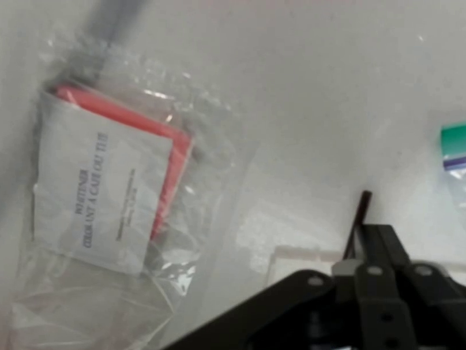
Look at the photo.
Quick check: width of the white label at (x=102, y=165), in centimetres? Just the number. 4.3
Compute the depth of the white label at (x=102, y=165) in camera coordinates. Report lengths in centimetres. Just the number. 14.6
